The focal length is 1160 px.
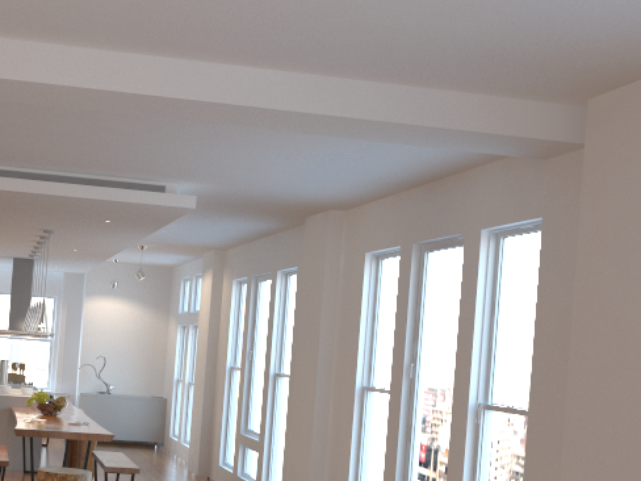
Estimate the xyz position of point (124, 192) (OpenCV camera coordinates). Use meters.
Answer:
(-1.39, -0.34, 8.19)

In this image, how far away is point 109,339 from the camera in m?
17.3

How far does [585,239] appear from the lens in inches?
213

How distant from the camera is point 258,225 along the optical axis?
35.7 feet

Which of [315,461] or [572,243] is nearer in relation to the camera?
[572,243]

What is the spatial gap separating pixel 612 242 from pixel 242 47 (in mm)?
1791

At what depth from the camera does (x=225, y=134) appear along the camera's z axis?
6.40 meters

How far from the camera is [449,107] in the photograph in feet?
18.1

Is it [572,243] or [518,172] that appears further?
[518,172]

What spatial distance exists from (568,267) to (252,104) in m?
1.75

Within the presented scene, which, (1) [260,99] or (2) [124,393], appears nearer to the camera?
(1) [260,99]

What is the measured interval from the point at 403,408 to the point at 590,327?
105 inches

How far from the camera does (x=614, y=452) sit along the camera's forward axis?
16.3ft

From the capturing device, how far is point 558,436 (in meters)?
5.69

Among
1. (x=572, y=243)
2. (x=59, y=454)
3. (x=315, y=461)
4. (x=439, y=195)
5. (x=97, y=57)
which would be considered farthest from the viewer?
(x=59, y=454)

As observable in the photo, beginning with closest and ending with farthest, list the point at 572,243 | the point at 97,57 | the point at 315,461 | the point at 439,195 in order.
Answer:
the point at 97,57, the point at 572,243, the point at 439,195, the point at 315,461

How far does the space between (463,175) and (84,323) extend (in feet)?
36.4

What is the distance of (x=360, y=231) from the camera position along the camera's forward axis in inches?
353

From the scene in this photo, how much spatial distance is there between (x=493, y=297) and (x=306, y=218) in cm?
343

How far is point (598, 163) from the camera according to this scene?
17.7ft

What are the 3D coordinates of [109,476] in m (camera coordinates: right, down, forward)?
(-2.37, 2.65, 12.84)

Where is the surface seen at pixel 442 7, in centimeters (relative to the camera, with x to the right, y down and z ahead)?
(42, -81, 425)

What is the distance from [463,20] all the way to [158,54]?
55.5 inches
